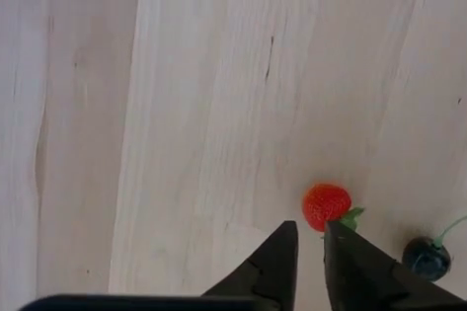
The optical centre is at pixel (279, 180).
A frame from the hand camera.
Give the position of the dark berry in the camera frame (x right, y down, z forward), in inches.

(3.0, 1.6, 6.5)

